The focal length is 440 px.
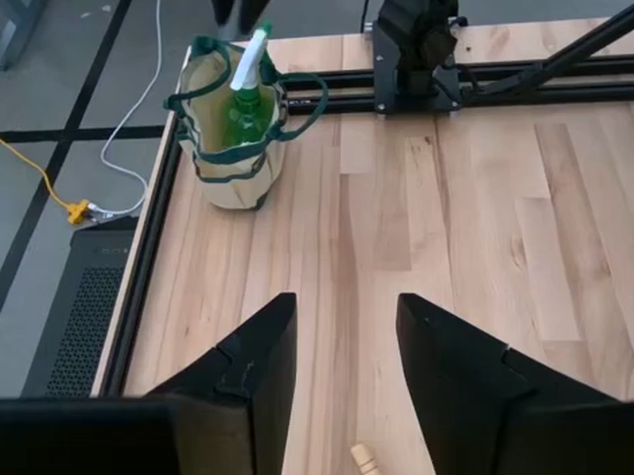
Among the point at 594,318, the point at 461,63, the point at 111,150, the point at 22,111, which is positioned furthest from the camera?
the point at 22,111

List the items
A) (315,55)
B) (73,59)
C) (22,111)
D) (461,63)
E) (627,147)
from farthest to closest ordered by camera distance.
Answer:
(73,59) > (22,111) > (315,55) > (461,63) > (627,147)

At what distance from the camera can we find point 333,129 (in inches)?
26.27

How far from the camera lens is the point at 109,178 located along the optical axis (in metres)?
1.786

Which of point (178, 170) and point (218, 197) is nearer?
point (218, 197)

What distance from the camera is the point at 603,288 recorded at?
1.664 ft

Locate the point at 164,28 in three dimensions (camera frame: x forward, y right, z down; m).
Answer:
(2.247, -0.792, -1.084)

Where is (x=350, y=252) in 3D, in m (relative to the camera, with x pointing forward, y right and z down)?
(0.564, 0.043, 0.019)

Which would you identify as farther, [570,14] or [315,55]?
[570,14]

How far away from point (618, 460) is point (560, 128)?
0.688m

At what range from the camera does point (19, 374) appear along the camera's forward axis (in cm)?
141.3

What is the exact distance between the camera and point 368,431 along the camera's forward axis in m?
0.460

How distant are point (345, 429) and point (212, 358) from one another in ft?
1.429

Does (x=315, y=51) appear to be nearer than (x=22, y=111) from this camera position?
Yes

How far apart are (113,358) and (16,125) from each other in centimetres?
200.4

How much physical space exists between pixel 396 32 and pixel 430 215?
24.0cm

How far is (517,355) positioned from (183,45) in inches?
95.04

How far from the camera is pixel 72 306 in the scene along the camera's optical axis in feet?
2.469

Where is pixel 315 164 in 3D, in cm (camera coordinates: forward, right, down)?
(63.9, -0.2, -10.6)

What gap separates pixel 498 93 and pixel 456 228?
0.747 feet

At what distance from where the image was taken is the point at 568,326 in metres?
0.490

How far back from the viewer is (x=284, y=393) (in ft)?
0.287

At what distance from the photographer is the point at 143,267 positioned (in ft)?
1.885
